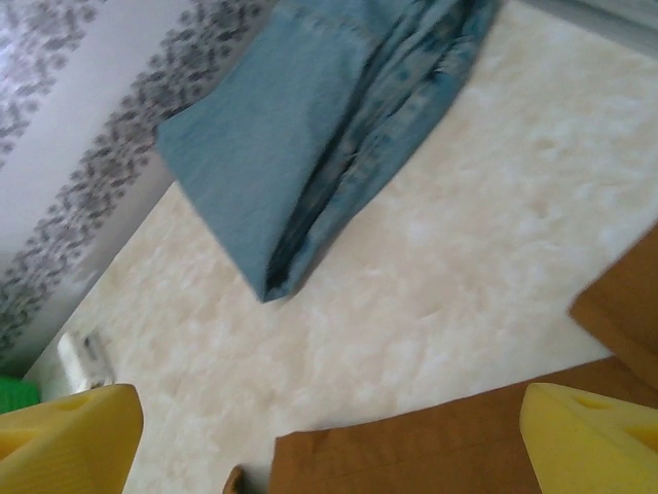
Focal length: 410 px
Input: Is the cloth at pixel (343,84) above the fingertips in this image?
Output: yes
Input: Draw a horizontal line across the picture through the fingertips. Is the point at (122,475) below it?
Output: yes
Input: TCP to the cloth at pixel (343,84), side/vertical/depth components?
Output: 12 millimetres to the right, 52 millimetres up, 276 millimetres forward
